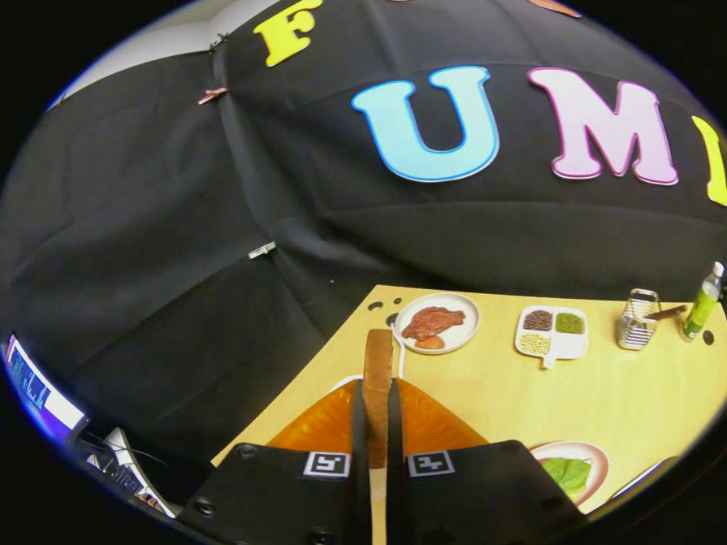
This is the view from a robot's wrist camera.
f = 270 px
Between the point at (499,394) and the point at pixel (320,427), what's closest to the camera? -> the point at pixel (320,427)
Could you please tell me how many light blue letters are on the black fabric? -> There is one light blue letter, a U.
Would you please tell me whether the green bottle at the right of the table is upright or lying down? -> It is upright.
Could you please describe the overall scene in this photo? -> A gripper with orange fingers is held over a light wooden-looking table set with food and a few containers. Black fabric hangs behind the table, decorated with large colourful letters. Part of a lit screen can be seen at the far left.
